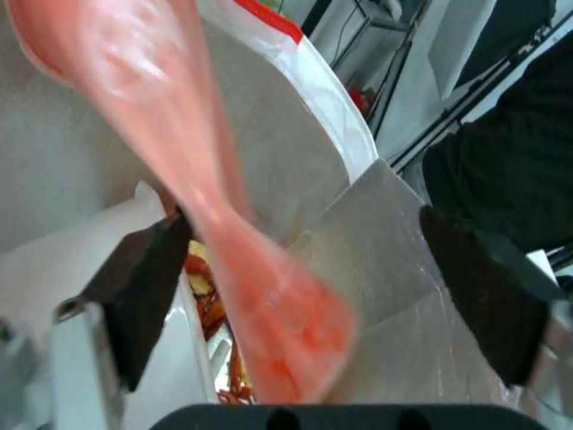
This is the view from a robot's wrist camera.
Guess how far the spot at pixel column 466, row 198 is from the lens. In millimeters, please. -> ~658 millimeters
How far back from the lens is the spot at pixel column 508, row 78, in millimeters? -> ~1804 millimeters
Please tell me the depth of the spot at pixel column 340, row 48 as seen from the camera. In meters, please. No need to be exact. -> ~1.63 meters
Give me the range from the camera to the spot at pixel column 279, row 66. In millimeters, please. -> ~213 millimeters
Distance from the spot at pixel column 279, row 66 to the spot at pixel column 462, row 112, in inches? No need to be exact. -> ~86 inches
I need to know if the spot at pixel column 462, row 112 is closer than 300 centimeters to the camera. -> Yes
